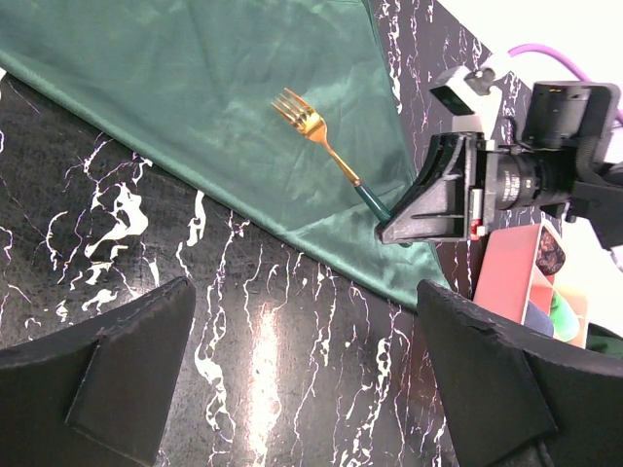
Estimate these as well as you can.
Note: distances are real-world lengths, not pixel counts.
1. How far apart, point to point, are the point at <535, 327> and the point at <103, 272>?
Close to 537 mm.
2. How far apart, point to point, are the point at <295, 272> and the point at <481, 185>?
Close to 196 mm.
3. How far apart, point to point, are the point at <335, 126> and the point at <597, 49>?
Close to 553 mm.
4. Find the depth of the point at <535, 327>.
525 mm, roughly.
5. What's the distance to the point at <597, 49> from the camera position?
It's about 644 mm away.
